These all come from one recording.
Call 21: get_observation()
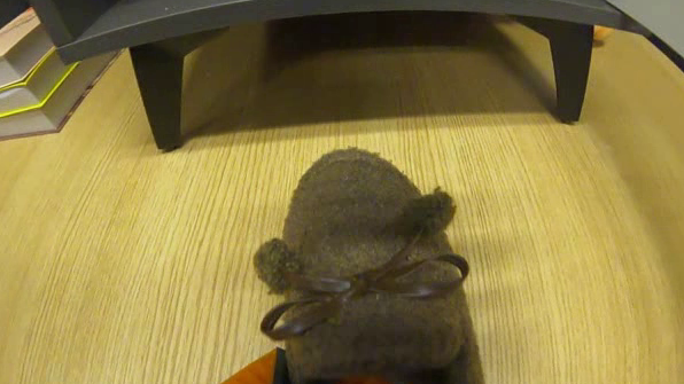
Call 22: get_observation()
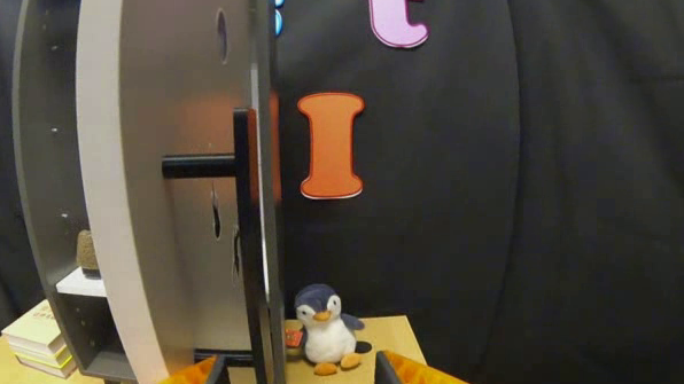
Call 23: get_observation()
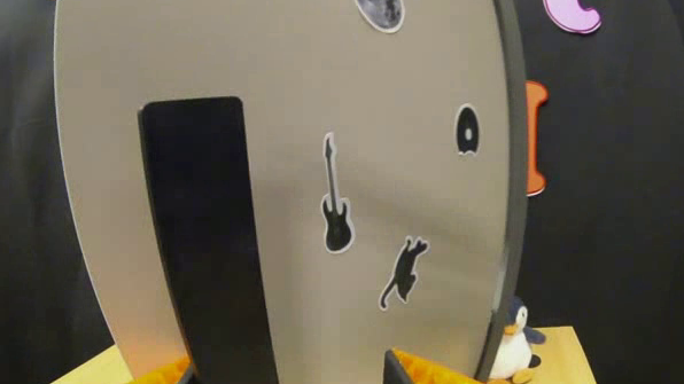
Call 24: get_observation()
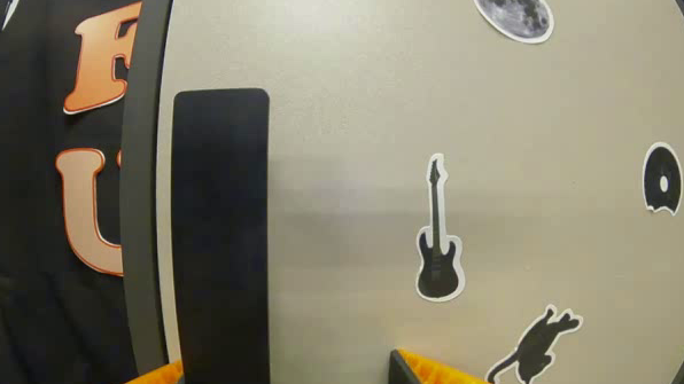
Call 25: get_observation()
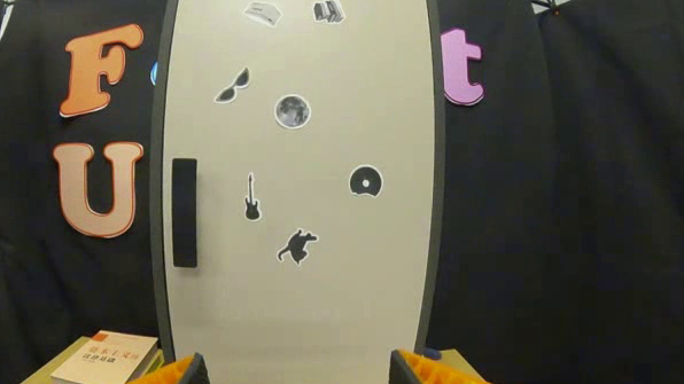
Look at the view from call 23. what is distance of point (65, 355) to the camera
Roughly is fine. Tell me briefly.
85 cm or so.
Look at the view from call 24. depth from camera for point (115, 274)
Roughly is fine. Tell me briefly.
Roughly 64 cm from the viewpoint.
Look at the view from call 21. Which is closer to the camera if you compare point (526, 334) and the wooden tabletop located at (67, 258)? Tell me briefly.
Point (526, 334), I think.
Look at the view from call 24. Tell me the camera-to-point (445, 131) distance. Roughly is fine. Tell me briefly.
16 cm or so.
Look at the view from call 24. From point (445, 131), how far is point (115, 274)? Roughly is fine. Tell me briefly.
Looks like 73 cm.
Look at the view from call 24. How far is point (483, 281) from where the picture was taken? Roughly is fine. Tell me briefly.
Approximately 15 cm.
